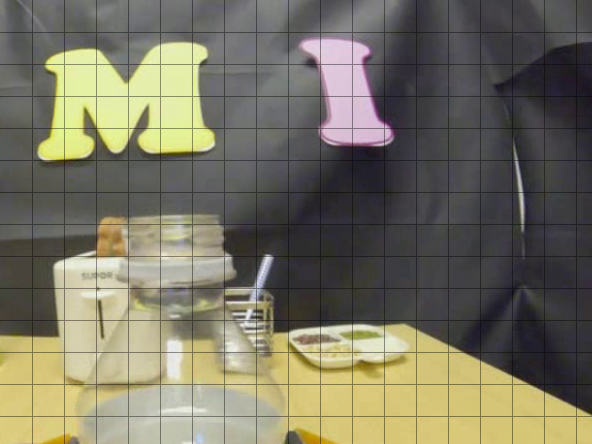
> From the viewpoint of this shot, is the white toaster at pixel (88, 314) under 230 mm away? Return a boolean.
False
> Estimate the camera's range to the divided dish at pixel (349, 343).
Approx. 551 mm.
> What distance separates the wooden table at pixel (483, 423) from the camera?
Approx. 308 mm.
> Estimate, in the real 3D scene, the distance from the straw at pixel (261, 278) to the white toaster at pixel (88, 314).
Approx. 263 mm.
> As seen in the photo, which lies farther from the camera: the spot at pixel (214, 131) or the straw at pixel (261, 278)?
The spot at pixel (214, 131).
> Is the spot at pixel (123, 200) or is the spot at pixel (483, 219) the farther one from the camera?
The spot at pixel (483, 219).
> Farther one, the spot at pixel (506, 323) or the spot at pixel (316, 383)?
The spot at pixel (506, 323).
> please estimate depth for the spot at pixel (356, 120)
Approx. 830 mm.
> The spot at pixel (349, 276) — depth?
Approx. 793 mm.
